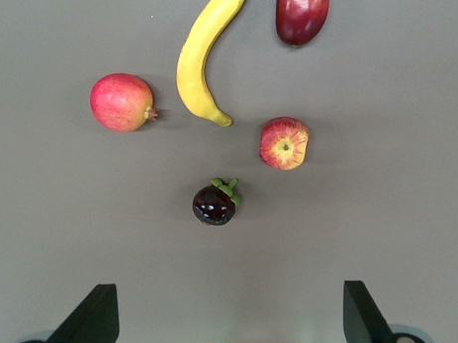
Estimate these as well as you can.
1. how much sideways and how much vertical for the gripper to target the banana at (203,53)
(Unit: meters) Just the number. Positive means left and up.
0.060, 0.152
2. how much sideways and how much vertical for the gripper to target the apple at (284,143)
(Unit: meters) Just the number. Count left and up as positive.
-0.045, 0.036
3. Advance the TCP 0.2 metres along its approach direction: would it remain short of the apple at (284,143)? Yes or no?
yes
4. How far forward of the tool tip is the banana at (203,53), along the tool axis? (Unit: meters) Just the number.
0.342
